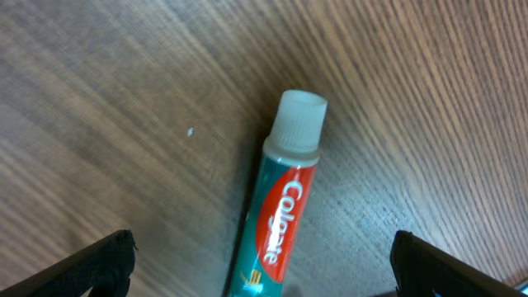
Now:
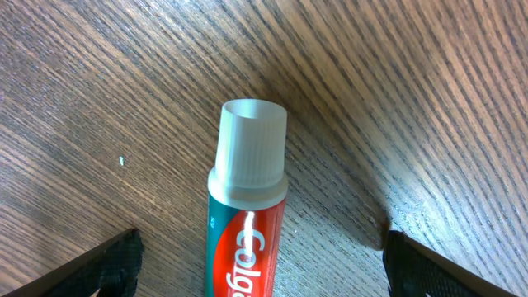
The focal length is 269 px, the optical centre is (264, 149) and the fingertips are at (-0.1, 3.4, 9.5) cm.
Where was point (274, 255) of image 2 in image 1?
[303, 206]
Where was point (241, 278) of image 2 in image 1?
[281, 220]
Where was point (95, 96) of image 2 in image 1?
[181, 80]
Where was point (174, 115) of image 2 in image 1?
[237, 99]
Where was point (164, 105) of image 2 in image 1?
[231, 91]
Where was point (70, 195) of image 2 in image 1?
[142, 157]
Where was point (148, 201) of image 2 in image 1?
[205, 165]
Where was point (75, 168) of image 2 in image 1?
[151, 136]
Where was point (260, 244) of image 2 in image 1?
[298, 194]
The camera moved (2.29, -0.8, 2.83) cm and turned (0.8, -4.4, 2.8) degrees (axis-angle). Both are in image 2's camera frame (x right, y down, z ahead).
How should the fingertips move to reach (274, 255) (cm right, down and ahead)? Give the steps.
In image 1: (303, 206)
Lens distortion: small
Without the rotation = (303, 206) rotated by (-0.8, 4.4, -2.8) degrees = (327, 208)
Disparity in x = 327 - 274 = 53 px
Pixels from centre = 327 - 264 = 63 px
Depth = (focal length * move right - pixels from centre * move ahead) / disparity = (269 * 2.29 - 63 * 2.83) / 53 = (616.01 - 178.29) / 53 = 437.72 / 53 = 8.3 cm
Right of the camera = (x - centre x) * depth / focal length = (274 - 264) * 8.3 / 269 = 0.3 cm
Down from the camera = (y - centre y) * depth / focal length = (255 - 149) * 8.3 / 269 = 3.3 cm
Offset = (right, down, depth) - fingertips = (0.3, 3.3, 8.3) - (-0.1, 3.4, 9.5) = (0.4, -0.1, -1.2) cm
If I closed now, would that point be between the fingertips? yes
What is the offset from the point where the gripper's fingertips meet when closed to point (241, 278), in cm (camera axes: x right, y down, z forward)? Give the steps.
In image 1: (281, 220)
Lens distortion: small
Without the rotation = (281, 220) rotated by (-0.8, 4.4, -2.8) degrees = (306, 223)
Disparity in x = 306 - 241 = 65 px
Pixels from centre = 306 - 264 = 42 px
Depth = (focal length * move right - pixels from centre * move ahead) / disparity = (269 * 2.29 - 42 * 2.83) / 65 = (616.01 - 118.86) / 65 = 497.15 / 65 = 7.6 cm
Right of the camera = (x - centre x) * depth / focal length = (241 - 264) * 7.6 / 269 = -0.6 cm
Down from the camera = (y - centre y) * depth / focal length = (278 - 149) * 7.6 / 269 = 3.6 cm
Offset = (right, down, depth) - fingertips = (-0.6, 3.6, 7.6) - (-0.1, 3.4, 9.5) = (-0.5, 0.2, -1.9) cm
If I closed now, would that point be between the fingertips? yes
